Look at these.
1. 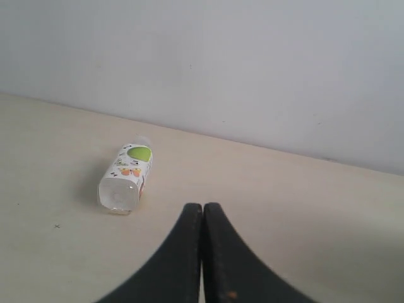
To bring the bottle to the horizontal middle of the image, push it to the right.
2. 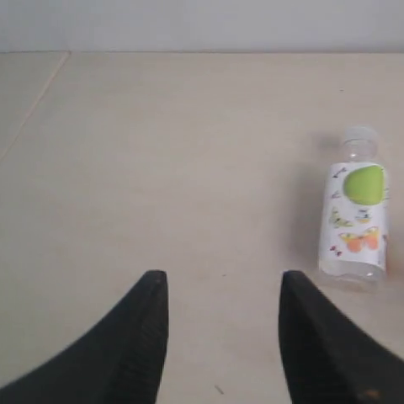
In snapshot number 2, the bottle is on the right.
